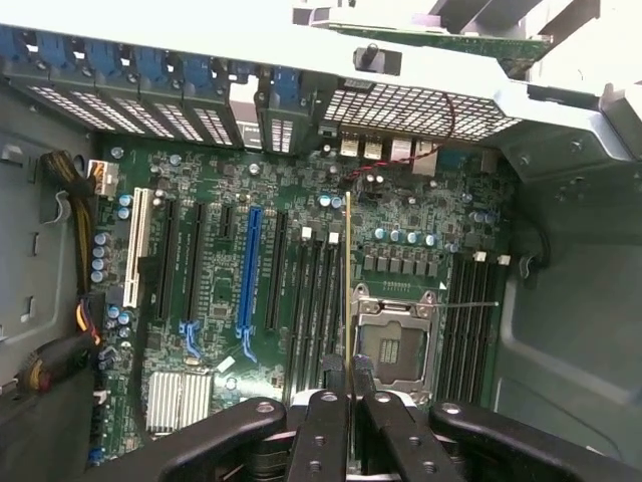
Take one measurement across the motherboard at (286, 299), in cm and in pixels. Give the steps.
Physical size ≈ 30.1 cm
Edge pixels: (106, 299), (495, 299)
Size in the image = 495 - 106 = 389 px
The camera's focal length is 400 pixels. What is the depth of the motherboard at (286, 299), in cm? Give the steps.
Depth = focal length × physical size / size in the image = 400 × 30.1 / 389 = 31.0 cm
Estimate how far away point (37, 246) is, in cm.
23.3
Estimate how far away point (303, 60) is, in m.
0.152
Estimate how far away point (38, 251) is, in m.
0.235
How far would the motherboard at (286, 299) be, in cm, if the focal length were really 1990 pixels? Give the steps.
Depth = focal length × physical size / size in the image = 1990 × 30.1 / 389 = 154.0 cm
